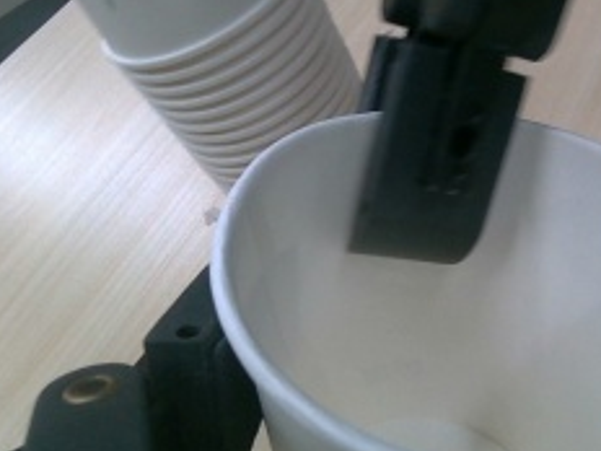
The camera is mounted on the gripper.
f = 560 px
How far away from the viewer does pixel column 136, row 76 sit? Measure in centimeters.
Estimated at 18.8 centimeters.
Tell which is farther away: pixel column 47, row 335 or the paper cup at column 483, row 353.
It would be pixel column 47, row 335.
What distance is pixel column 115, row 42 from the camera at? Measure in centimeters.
18.1 centimeters.
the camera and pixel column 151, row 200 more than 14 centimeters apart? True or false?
true
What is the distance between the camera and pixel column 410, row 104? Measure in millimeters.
Its depth is about 91 millimeters.
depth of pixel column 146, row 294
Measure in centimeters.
That's 26.8 centimeters.
